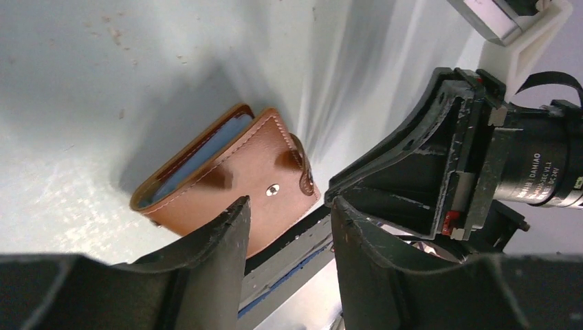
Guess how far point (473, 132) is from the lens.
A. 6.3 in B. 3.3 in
A. 6.3 in
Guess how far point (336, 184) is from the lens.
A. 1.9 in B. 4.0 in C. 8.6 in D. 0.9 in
C. 8.6 in
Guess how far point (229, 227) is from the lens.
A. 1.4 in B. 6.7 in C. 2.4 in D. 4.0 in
D. 4.0 in
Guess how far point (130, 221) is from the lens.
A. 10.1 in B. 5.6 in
B. 5.6 in
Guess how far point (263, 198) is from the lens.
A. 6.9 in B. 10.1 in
A. 6.9 in
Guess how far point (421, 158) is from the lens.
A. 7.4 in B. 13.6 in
A. 7.4 in
